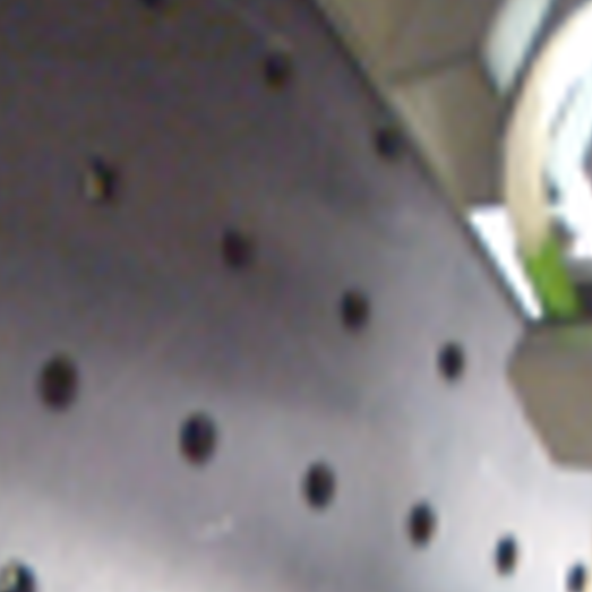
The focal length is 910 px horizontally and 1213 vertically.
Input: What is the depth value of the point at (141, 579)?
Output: 13.9 cm
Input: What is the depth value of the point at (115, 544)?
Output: 13.6 cm
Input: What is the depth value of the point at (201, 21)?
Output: 14.5 cm
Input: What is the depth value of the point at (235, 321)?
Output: 14.8 cm
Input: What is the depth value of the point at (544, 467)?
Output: 18.7 cm
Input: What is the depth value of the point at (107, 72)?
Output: 13.7 cm
